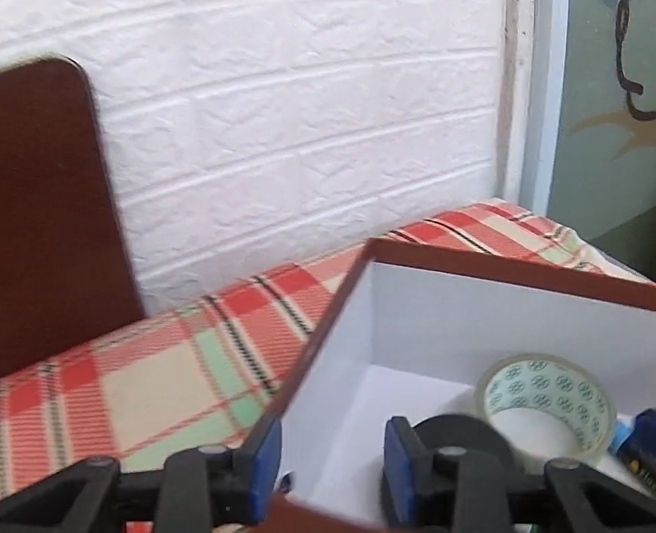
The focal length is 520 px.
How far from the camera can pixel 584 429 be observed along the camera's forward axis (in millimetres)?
274

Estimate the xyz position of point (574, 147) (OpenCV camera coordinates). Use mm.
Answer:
(367, -184, 700)

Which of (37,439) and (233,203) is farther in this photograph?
(233,203)

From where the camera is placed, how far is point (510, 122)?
0.60m

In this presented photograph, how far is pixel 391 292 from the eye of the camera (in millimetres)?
316

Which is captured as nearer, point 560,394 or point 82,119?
point 560,394

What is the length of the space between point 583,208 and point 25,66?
802 millimetres

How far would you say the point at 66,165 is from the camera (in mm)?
339

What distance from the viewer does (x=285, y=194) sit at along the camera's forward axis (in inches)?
19.19

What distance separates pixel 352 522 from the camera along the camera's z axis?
0.15 meters

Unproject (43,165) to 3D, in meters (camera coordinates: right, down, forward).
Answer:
(-0.204, -0.076, 0.330)

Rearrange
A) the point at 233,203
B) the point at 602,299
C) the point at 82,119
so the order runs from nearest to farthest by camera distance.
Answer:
the point at 602,299, the point at 82,119, the point at 233,203

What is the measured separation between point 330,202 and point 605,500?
1.516 feet

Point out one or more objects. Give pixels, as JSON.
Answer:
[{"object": "clear patterned tape roll", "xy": [549, 405]}]

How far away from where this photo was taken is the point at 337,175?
512mm

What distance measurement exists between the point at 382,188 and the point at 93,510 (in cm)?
50.8

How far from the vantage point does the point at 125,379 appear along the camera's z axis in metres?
0.35

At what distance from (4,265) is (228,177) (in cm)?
20.5
